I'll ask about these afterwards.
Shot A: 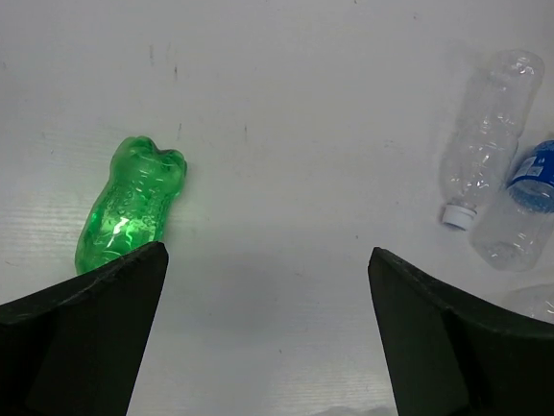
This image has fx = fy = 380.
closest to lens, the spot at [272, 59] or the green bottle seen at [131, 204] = green bottle seen at [131, 204]
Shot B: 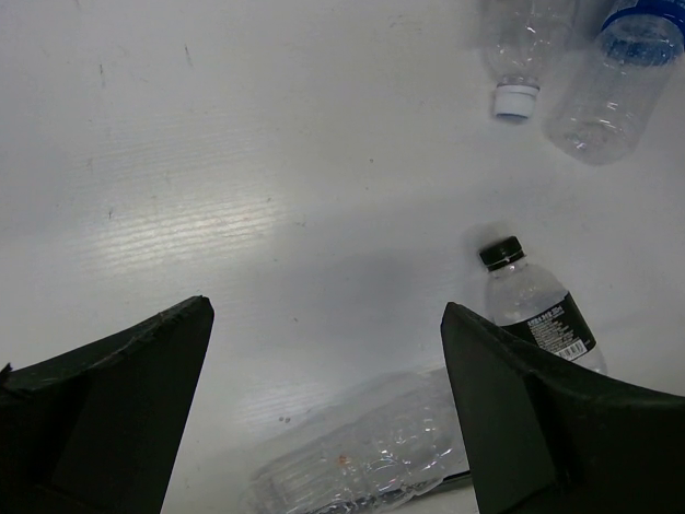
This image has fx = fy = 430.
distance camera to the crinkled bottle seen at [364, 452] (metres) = 0.359
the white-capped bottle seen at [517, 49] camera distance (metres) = 0.355
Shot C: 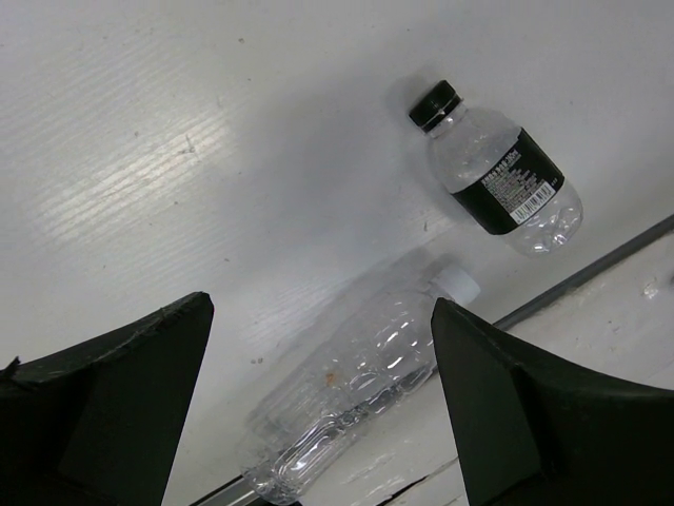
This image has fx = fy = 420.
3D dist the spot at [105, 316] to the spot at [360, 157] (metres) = 0.206
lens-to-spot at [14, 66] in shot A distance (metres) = 0.318
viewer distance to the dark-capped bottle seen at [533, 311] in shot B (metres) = 0.320
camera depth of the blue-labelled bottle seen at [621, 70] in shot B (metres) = 0.369
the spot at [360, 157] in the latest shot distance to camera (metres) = 0.287
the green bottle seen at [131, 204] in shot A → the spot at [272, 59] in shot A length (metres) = 0.208
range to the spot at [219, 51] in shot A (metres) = 0.372
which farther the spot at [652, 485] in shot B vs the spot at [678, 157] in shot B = spot at [678, 157] in shot B
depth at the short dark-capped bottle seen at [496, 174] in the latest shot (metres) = 0.254
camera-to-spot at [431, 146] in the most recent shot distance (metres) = 0.295
